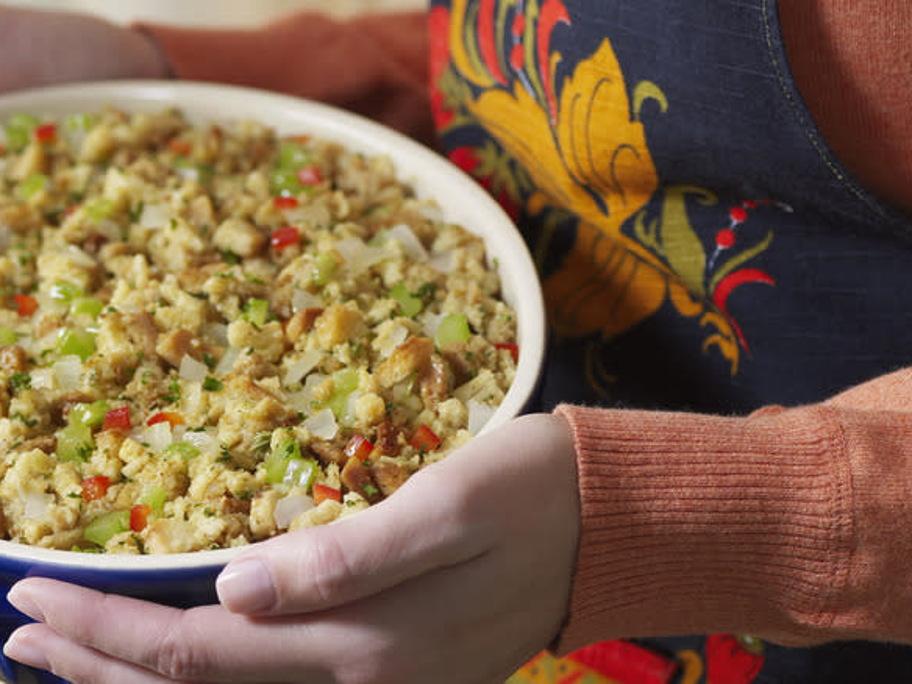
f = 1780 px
For a two-finger grasp, how wide is the sweater cuff at (706, 525)?
[1] 75 mm
[2] 39 mm
[3] 20 mm
Answer:
1
Report the depth value at the sweater cuff at (706, 525).
[1] 491 mm
[2] 292 mm
[3] 173 mm
Answer:
1
